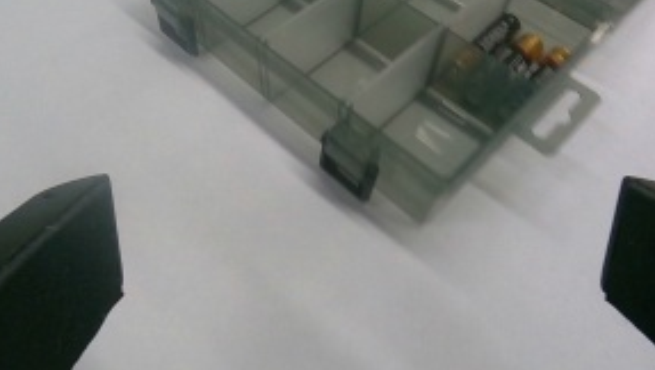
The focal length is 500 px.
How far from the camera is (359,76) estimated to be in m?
0.252

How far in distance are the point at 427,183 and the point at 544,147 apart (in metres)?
0.050

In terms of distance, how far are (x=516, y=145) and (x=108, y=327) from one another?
0.194 metres

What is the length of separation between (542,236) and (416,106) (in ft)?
0.270

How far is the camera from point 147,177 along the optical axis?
0.724ft

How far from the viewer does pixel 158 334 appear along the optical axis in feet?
0.616

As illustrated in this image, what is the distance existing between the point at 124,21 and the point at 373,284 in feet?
0.644

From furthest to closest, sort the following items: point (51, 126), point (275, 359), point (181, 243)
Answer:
point (51, 126)
point (181, 243)
point (275, 359)

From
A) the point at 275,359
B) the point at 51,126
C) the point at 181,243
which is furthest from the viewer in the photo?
the point at 51,126

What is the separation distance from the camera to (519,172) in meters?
0.228

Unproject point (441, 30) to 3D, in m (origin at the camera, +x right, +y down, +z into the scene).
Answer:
(0.049, -0.067, 0.214)

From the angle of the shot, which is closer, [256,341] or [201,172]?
[256,341]

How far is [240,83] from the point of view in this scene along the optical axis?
0.815ft

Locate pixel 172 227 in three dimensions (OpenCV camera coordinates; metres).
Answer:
(-0.066, 0.018, 0.209)

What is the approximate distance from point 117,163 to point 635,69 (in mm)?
265

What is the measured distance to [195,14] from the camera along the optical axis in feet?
0.752

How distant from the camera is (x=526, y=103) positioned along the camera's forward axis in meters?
0.198

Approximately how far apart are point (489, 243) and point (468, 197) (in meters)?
0.022

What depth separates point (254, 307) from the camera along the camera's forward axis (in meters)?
0.194

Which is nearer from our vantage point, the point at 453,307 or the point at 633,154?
the point at 453,307

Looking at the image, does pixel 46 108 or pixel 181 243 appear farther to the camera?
pixel 46 108

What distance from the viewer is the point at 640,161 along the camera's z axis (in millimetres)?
234

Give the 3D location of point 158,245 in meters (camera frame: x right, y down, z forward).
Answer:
(-0.070, 0.025, 0.205)
